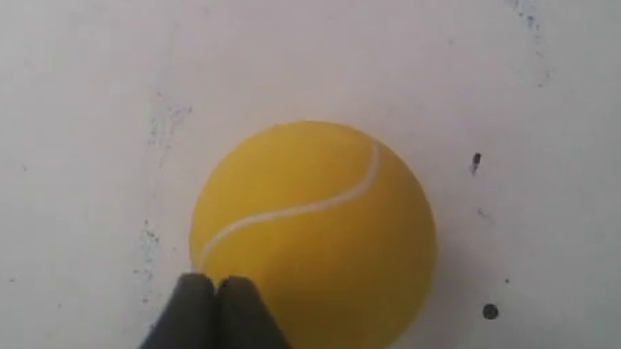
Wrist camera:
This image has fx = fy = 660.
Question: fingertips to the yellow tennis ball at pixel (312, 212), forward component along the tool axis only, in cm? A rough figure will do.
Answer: 3 cm.

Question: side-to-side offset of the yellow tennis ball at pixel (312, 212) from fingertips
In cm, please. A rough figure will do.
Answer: 2 cm to the right.

